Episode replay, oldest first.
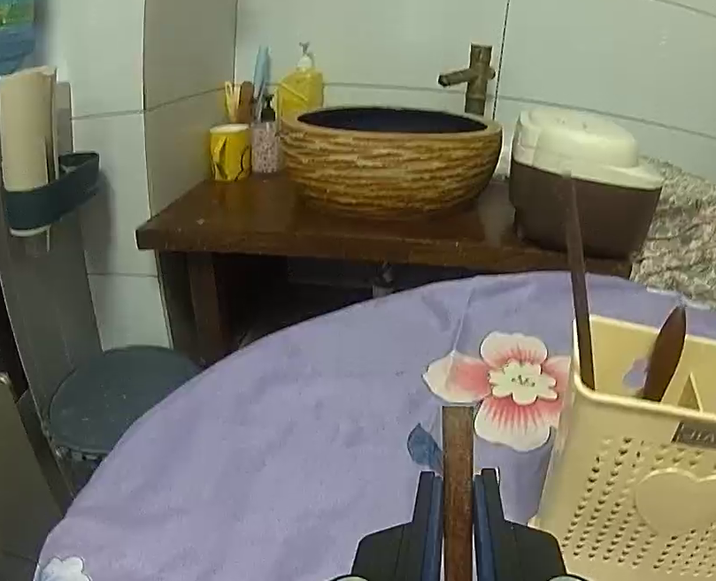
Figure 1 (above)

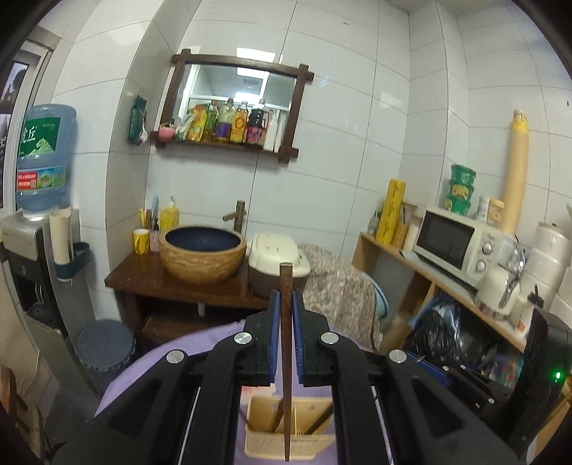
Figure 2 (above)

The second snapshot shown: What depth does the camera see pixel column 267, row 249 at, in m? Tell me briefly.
Roughly 0.762 m from the viewpoint.

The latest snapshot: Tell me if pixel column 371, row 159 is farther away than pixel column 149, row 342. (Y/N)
Y.

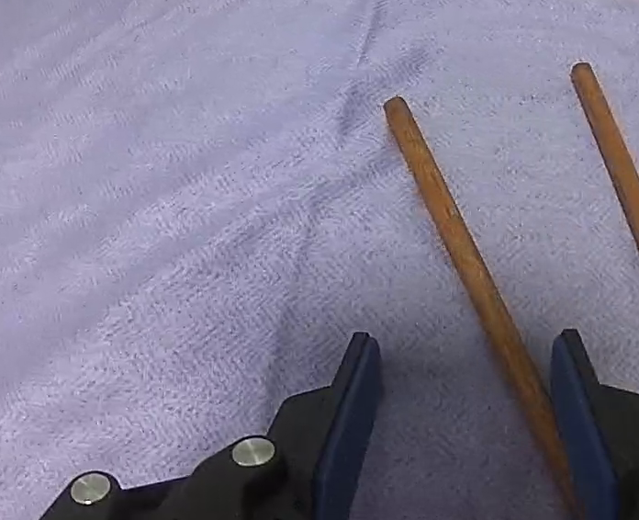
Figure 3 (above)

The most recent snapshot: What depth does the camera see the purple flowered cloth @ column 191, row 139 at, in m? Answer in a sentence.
The depth is 0.173 m.

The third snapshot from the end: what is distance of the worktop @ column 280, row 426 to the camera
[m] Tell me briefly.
Close to 0.405 m.

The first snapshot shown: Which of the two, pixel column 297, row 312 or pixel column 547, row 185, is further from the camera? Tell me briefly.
Pixel column 297, row 312, I'd say.

